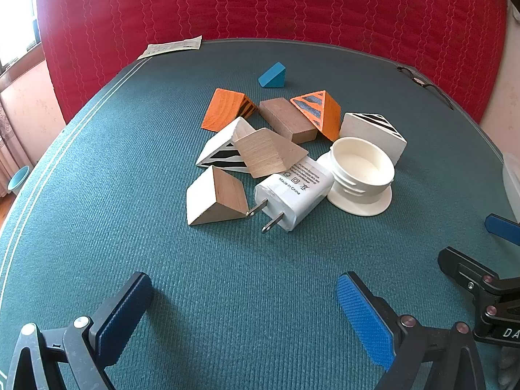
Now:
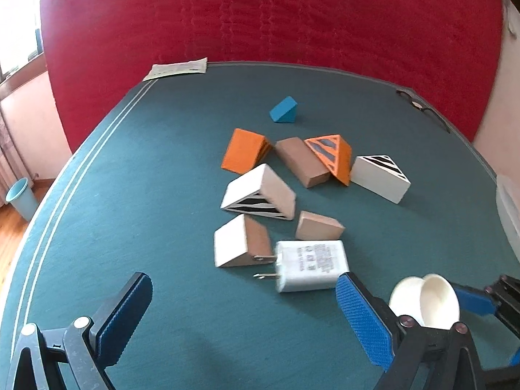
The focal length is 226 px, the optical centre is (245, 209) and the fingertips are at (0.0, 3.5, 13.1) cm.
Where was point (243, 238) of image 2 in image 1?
[212, 187]
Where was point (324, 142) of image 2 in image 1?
[309, 99]
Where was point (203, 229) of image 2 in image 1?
[174, 186]
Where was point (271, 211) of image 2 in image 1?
[246, 166]
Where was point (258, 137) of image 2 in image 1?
[238, 95]
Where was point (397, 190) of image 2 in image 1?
[392, 150]
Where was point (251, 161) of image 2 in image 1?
[229, 119]
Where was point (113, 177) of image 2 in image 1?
[94, 145]
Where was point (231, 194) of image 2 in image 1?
[206, 150]
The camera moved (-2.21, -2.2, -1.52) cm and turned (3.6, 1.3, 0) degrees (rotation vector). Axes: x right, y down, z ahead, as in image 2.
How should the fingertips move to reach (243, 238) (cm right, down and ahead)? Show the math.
In image 1: (212, 187)
Lens distortion: small
Without the rotation = (212, 187) rotated by (-3.6, -1.3, 0) degrees = (207, 201)
Parallax in y = 201 - 238 = -37 px
Pixels from centre = 201 - 209 = -8 px
Depth = (focal length * move down - pixels from centre * move ahead) / parallax = (226 * (-2.2) - (-8) * (-1.52)) / (-37) = (-497.2 - 12.16) / (-37) = -509.36 / (-37) = 13.8 cm
Right of the camera = (x - centre x) * depth / focal length = (243 - 245) * 13.8 / 226 = -0.1 cm
Down from the camera = (y - centre y) * depth / focal length = (238 - 209) * 13.8 / 226 = 1.8 cm
From the fingertips = (right, down, depth) - fingertips = (-0.1, 1.8, 13.8) - (0.0, 3.5, 13.1) = (-0.1, -1.7, 0.7) cm
Would closing now pinch that exact spot? maybe
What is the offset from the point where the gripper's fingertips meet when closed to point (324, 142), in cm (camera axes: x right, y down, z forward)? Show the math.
In image 1: (309, 99)
Lens distortion: too large to triangulate
Depth by eye ≈ 19.7 cm
Right of the camera ≈ 7.4 cm
Down from the camera ≈ -6.3 cm
From the fingertips = (right, down, depth) - fingertips = (7.4, -6.3, 19.7) - (0.0, 3.5, 13.1) = (7.4, -9.8, 6.6) cm
Would closing now pinch that exact spot? no
